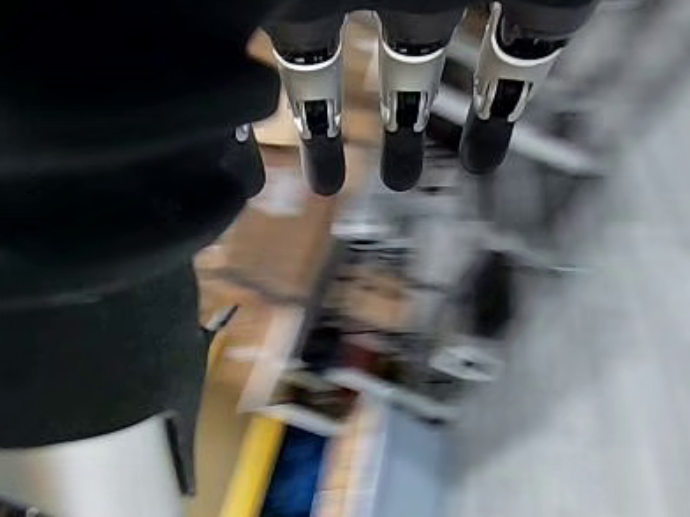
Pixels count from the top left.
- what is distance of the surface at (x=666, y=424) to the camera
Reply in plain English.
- The image puts the surface at (x=666, y=424) at a depth of 0.968 m.
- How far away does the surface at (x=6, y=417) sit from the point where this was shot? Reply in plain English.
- The depth of the surface at (x=6, y=417) is 0.085 m.
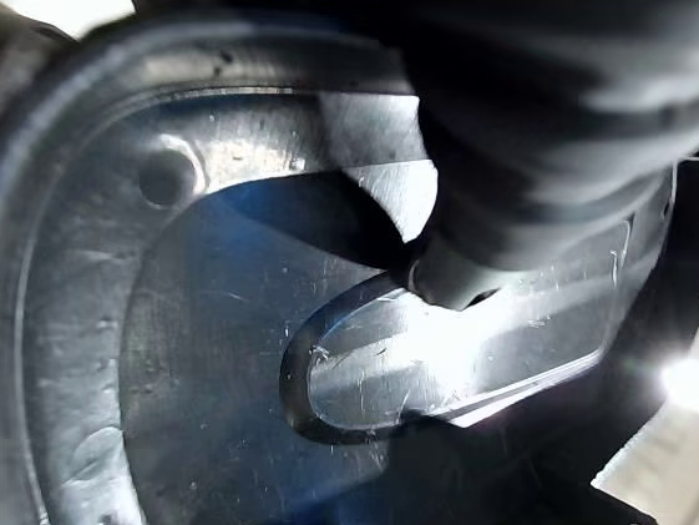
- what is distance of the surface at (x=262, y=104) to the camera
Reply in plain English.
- The image puts the surface at (x=262, y=104) at a depth of 0.078 m.
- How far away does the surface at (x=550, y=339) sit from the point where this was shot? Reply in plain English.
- The depth of the surface at (x=550, y=339) is 0.164 m.
